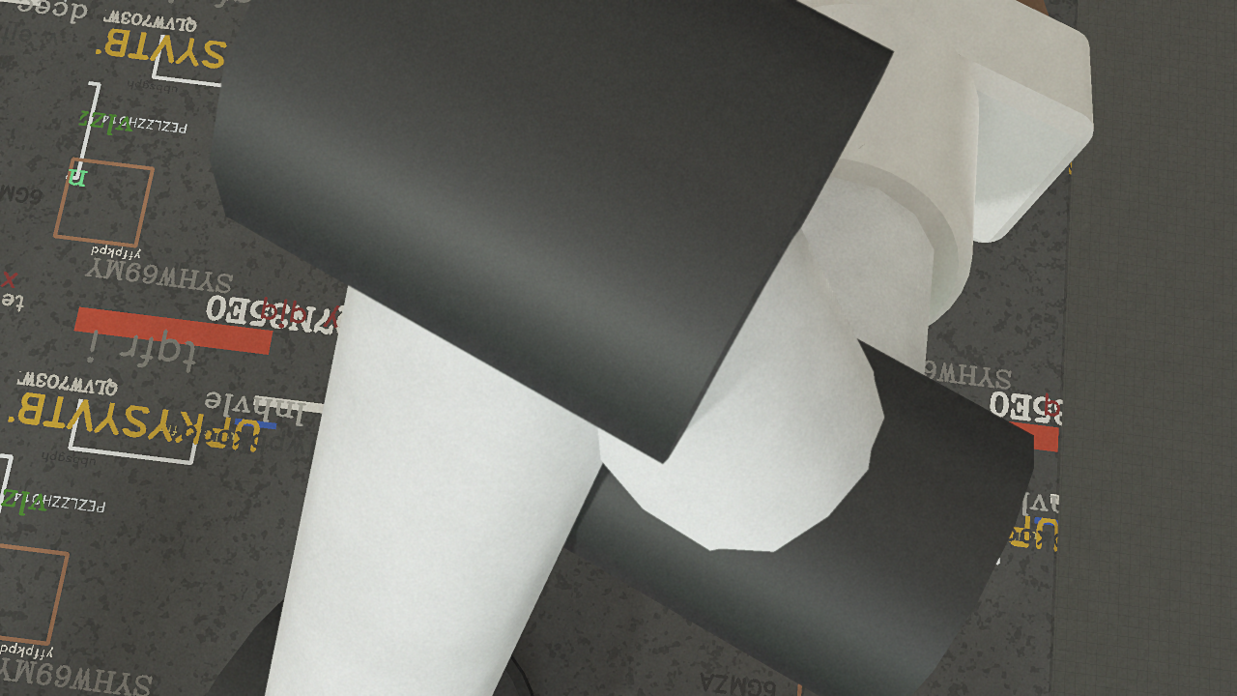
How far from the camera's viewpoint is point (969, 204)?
30.6 centimetres

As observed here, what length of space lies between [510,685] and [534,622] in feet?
0.143

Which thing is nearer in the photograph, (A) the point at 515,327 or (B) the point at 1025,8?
(A) the point at 515,327

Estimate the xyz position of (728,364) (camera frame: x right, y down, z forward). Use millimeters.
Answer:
(17, 3, 196)

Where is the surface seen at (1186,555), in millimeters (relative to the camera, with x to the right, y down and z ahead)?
(656, 240, 1479)

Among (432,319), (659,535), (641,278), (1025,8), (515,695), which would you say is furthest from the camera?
(515,695)

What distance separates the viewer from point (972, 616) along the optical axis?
53.5cm

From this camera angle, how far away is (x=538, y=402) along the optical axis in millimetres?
195

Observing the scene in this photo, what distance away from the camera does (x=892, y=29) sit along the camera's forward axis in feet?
1.052

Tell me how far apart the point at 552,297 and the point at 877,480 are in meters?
0.094

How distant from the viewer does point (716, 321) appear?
157 mm

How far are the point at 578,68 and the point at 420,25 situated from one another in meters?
0.020

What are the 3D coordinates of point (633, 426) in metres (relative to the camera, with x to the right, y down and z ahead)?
(0.002, 0.011, 0.175)

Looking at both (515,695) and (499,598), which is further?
(515,695)

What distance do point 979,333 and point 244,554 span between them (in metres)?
0.330

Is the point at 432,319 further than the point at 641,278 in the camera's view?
Yes

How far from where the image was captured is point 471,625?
0.808 ft

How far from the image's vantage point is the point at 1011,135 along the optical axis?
34.9 cm

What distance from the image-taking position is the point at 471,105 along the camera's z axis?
15.9 cm

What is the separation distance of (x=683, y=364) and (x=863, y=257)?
126mm

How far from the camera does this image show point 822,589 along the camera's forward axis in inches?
9.22

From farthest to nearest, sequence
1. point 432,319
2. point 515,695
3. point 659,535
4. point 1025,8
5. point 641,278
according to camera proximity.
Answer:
point 515,695 > point 1025,8 > point 659,535 > point 432,319 > point 641,278

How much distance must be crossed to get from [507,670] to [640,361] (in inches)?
13.91
